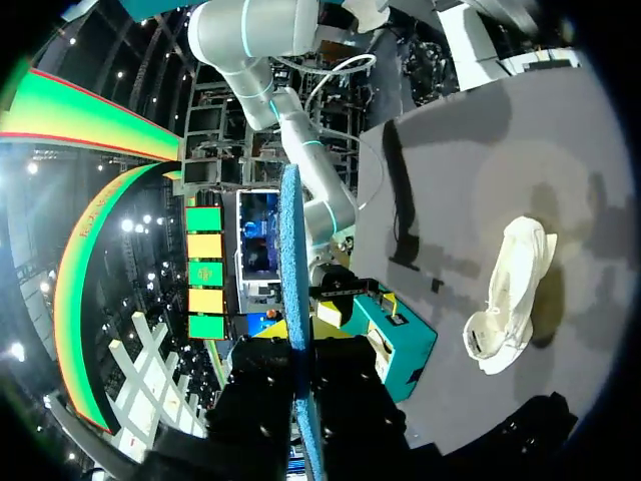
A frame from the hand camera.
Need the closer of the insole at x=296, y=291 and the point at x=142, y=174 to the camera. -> The insole at x=296, y=291
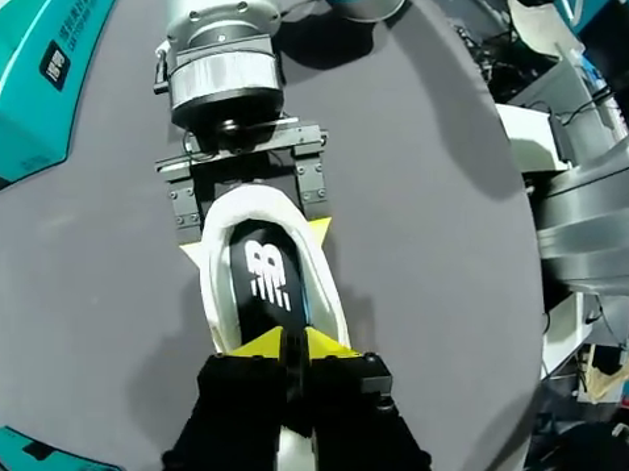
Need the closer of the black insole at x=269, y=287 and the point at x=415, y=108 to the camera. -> The black insole at x=269, y=287
